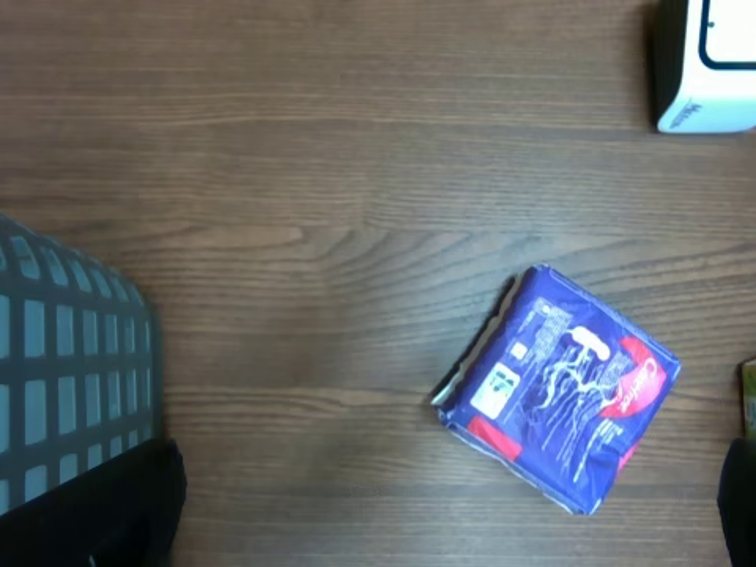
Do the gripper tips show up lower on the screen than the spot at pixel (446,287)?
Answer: Yes.
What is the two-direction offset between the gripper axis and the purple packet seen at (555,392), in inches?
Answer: 2.9 inches to the right, 5.5 inches down.
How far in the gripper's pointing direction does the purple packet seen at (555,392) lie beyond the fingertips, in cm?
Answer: Approx. 20.1 centimetres.
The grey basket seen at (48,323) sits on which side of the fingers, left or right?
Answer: Left.
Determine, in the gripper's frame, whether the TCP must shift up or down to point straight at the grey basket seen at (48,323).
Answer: Down.
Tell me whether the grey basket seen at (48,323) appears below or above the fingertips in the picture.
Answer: Above.
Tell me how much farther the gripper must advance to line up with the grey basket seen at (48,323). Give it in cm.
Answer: Approx. 12.8 centimetres.
